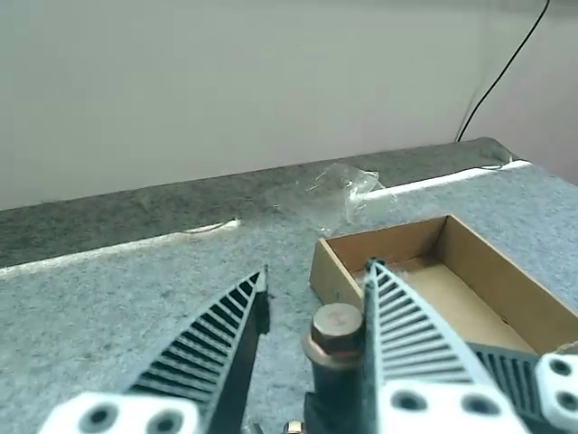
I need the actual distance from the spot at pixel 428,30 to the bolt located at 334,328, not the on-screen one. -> 547 mm
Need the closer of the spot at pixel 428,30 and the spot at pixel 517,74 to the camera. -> The spot at pixel 428,30
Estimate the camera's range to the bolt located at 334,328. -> 116 mm
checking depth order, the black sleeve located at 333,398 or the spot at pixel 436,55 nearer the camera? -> The black sleeve located at 333,398
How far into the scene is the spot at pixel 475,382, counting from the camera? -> 78 mm
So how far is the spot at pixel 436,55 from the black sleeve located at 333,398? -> 577 mm
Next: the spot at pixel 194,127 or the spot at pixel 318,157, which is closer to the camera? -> The spot at pixel 194,127
